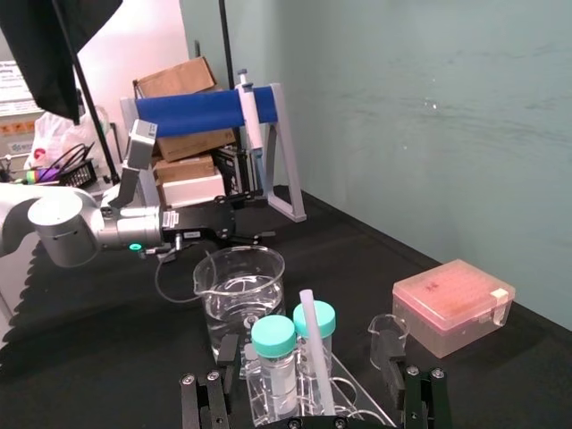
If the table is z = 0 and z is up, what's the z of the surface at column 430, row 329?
3 centimetres
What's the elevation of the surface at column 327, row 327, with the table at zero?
12 centimetres
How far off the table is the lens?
31 centimetres
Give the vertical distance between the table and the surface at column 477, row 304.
5 centimetres
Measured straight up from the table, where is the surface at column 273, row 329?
13 centimetres
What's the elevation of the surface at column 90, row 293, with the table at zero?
0 centimetres
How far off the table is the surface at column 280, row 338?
12 centimetres
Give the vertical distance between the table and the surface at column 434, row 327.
4 centimetres
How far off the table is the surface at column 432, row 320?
4 centimetres
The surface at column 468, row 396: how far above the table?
0 centimetres
